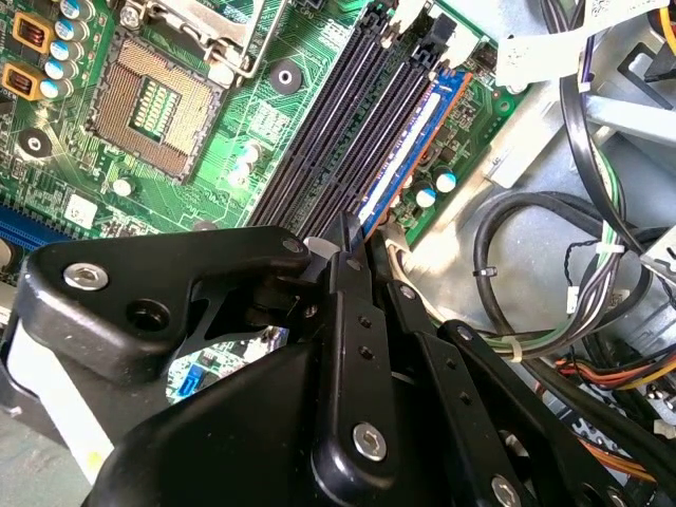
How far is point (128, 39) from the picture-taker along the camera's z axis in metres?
0.149

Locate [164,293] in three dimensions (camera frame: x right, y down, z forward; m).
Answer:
(-0.031, 0.007, 0.075)

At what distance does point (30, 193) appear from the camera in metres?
0.178

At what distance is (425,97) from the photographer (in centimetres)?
14.7

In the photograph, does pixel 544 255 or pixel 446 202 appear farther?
pixel 544 255

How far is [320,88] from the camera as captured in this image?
15.4 centimetres

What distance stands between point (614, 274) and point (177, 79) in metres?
0.175

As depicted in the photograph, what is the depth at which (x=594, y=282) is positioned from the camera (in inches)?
5.94

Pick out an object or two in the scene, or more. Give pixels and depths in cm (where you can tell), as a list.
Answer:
- ram (407,148): 15.1 cm
- cables (599,286)

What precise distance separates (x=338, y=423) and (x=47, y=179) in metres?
0.175

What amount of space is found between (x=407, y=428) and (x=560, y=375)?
0.121 metres

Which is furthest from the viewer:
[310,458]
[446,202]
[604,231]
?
[446,202]

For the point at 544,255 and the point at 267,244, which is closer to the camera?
the point at 267,244

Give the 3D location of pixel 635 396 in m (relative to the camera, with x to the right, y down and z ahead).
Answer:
(0.127, 0.061, 0.176)

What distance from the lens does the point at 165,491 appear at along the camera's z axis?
50 millimetres

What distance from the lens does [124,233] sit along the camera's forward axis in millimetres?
184

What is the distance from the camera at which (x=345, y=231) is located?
0.462ft

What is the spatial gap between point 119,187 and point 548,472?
17.4 cm
